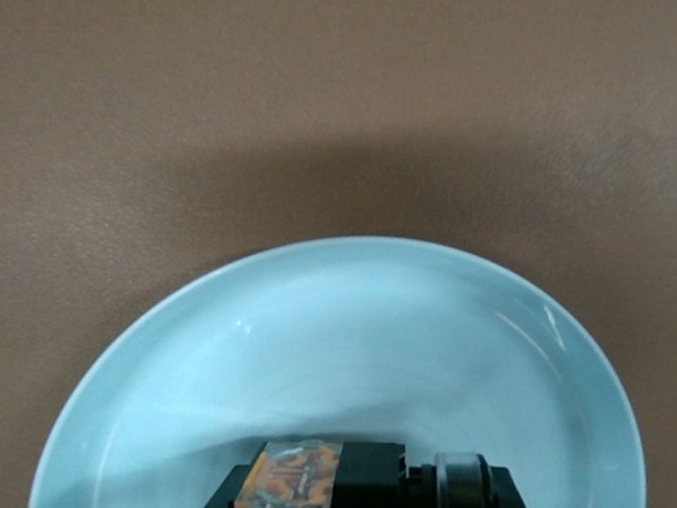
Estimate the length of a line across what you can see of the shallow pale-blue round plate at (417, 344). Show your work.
True size ≈ 16.1 cm
Opposite edges: (71, 397), (626, 399)
Apparent size = √((626 − 71)² + (399 − 397)²) = 555 px
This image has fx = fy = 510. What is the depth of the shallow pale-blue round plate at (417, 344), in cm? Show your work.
Depth = focal length × true size ÷ apparent size = 510 × 16.1 ÷ 555 = 14.8 cm
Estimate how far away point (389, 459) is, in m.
0.142
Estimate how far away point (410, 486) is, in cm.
13.5
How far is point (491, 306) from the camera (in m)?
0.157
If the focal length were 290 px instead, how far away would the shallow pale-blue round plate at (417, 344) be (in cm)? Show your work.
Depth = focal length × true size ÷ apparent size = 290 × 16.1 ÷ 555 = 8.4 cm
